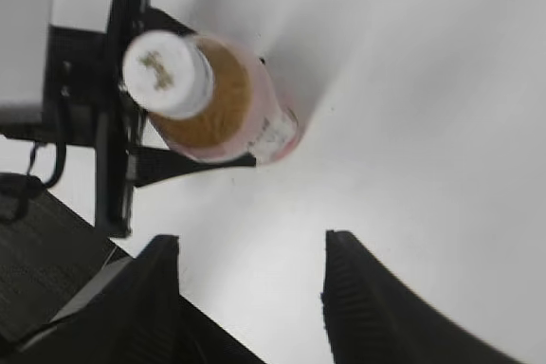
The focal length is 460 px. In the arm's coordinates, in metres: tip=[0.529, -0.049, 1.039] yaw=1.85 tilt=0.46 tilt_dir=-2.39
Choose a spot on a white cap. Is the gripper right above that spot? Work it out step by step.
White cap: at (169, 76)
Where the gripper would land: (318, 194)
Error right in the picture: about -0.042 m
Error up in the picture: about 0.060 m
Picture right, in the arm's axes = (cos(yaw), sin(yaw)) = (cos(1.85), sin(1.85)) = (-0.276, 0.961)
Picture up, in the arm's axes = (-sin(yaw), cos(yaw)) = (-0.961, -0.276)
Move = error right * picture right + error up * picture up = -0.042 * (-0.276, 0.961) + 0.060 * (-0.961, -0.276) = (-0.046, -0.057) m
Goal = tip + move = (0.529, -0.049) + (-0.046, -0.057) = (0.483, -0.106) m
Length of the move = sqrt((-0.046)^2 + (-0.057)^2) = 0.073 m
Lined up (within 0.02 m)? 0.073 >= 0.02, so no
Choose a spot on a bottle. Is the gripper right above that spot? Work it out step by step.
Bottle: at (207, 93)
Where the gripper would land: (318, 194)
Error right in the picture: about -0.034 m
Error up in the picture: about 0.056 m
Picture right, in the arm's axes = (cos(yaw), sin(yaw)) = (cos(1.85), sin(1.85)) = (-0.276, 0.961)
Picture up, in the arm's axes = (-sin(yaw), cos(yaw)) = (-0.961, -0.276)
Move = error right * picture right + error up * picture up = -0.034 * (-0.276, 0.961) + 0.056 * (-0.961, -0.276) = (-0.044, -0.048) m
Goal = tip + move = (0.529, -0.049) + (-0.044, -0.048) = (0.485, -0.097) m
Length of the move = sqrt((-0.044)^2 + (-0.048)^2) = 0.065 m
Lined up (within 0.02 m)? 0.065 >= 0.02, so no
